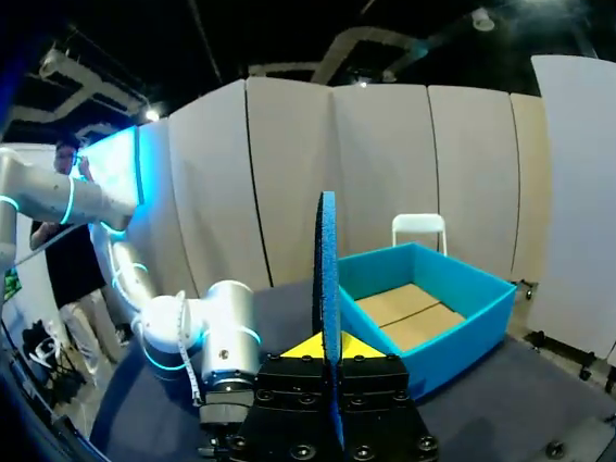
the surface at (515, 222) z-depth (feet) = 4.6
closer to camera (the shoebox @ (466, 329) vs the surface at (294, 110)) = shoebox @ (466, 329)
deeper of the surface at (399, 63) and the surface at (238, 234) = surface at (399, 63)
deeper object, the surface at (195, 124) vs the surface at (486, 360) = surface at (195, 124)
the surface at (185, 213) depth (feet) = 5.5
